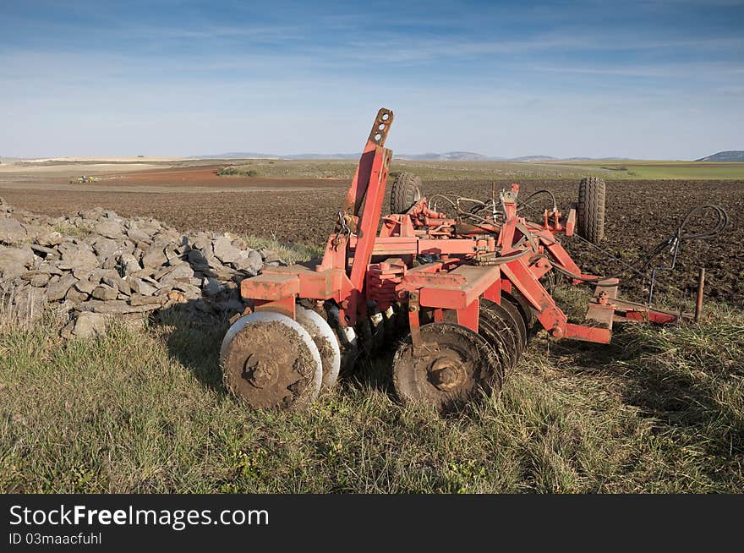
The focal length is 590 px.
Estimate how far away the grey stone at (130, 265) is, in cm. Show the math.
Endpoints: (124, 253), (134, 274)
True size ~ 30.3 cm
Apparent size = sqrt((134 - 124)**2 + (274 - 253)**2) = 23 px
Depth = focal length * true size / apparent size = 590 * 30.3 / 23 = 777.3 cm
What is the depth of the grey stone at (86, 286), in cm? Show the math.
Endpoints: (75, 282), (92, 291)
True size ~ 22.6 cm
Apparent size = sqrt((92 - 75)**2 + (291 - 282)**2) = 19 px
Depth = focal length * true size / apparent size = 590 * 22.6 / 19 = 701.8 cm
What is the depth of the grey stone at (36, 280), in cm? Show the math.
Endpoints: (21, 277), (49, 280)
True size ~ 34.4 cm
Apparent size = sqrt((49 - 21)**2 + (280 - 277)**2) = 28 px
Depth = focal length * true size / apparent size = 590 * 34.4 / 28 = 724.9 cm
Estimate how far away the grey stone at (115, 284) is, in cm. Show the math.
Endpoints: (102, 273), (130, 290)
True size ~ 39.2 cm
Apparent size = sqrt((130 - 102)**2 + (290 - 273)**2) = 33 px
Depth = focal length * true size / apparent size = 590 * 39.2 / 33 = 700.8 cm
